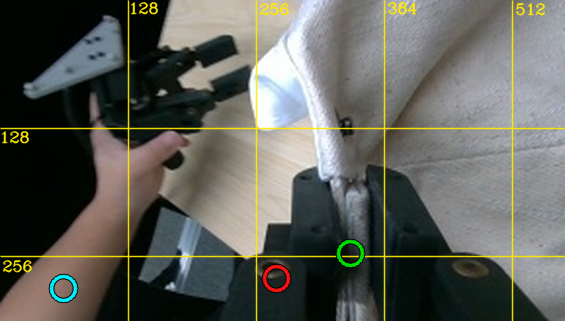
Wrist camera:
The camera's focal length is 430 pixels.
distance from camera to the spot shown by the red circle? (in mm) 69 mm
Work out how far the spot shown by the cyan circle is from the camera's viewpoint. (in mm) 429 mm
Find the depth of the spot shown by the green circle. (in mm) 94 mm
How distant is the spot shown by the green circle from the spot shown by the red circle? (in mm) 29 mm
